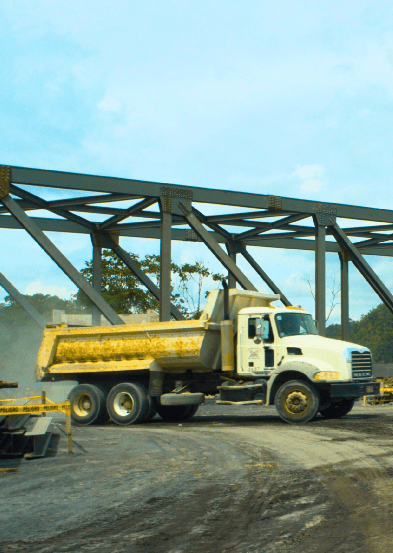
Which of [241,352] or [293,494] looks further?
[241,352]

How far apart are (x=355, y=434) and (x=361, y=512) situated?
6.28 m

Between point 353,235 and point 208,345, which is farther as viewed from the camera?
point 353,235

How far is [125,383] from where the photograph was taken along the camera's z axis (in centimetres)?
1591

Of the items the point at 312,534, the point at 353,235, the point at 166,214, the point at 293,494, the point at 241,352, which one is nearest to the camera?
the point at 312,534

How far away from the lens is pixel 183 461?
9.01 meters

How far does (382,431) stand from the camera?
12.1 m

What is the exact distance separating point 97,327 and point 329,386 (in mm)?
6127

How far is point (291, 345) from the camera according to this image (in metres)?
14.7

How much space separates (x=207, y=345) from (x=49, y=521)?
9.68m

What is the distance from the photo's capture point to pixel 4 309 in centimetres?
7875

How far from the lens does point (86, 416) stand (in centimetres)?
1625

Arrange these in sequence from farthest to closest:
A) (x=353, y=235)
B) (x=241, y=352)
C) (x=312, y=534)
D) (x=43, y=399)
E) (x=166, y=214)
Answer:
(x=353, y=235) → (x=166, y=214) → (x=241, y=352) → (x=43, y=399) → (x=312, y=534)

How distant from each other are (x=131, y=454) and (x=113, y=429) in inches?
192

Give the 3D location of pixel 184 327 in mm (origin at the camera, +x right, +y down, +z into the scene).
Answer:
(-296, 1218, 15245)

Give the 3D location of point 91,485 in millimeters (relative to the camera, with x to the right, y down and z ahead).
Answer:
(-1214, 2420, 7323)

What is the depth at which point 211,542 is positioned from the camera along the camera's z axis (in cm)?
488

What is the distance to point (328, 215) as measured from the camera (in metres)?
24.3

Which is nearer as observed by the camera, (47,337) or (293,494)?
(293,494)

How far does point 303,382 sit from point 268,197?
10283 millimetres

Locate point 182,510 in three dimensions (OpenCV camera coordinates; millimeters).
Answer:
(-132, 2212, 5971)

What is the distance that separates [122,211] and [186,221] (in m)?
2.82

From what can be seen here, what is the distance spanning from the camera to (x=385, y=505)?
6.03 meters
